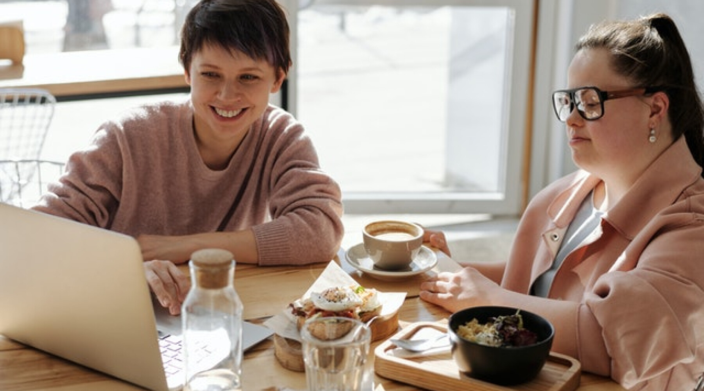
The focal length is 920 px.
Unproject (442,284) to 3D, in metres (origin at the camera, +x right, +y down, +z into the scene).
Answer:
(0.15, 0.15, 1.54)

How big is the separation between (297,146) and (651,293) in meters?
0.86

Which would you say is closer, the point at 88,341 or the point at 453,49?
the point at 88,341

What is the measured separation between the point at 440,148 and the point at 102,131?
249 centimetres

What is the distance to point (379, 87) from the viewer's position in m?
4.09

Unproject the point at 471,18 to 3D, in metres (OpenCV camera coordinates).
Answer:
(0.50, -0.75, 3.89)

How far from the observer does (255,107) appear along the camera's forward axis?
6.13 ft

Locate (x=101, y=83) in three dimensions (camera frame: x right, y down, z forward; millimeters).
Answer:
(-866, -387, 3170)

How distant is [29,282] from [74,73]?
2.18m

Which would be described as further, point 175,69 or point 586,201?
point 175,69

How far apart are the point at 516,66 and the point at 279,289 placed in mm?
2530

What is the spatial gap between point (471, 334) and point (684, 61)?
2.30 feet

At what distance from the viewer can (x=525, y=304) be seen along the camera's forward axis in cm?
143

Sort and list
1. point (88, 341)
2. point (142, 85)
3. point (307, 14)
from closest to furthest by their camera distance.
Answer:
point (88, 341) < point (142, 85) < point (307, 14)

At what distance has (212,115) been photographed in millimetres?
1852

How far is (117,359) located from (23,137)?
235 cm

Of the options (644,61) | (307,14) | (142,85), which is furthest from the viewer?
(307,14)

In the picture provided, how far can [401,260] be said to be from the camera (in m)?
1.66

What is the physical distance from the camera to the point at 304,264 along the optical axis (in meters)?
1.75

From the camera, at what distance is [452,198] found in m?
4.04

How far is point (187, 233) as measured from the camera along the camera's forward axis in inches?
77.2

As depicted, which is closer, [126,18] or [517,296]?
[517,296]

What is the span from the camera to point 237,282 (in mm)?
1646
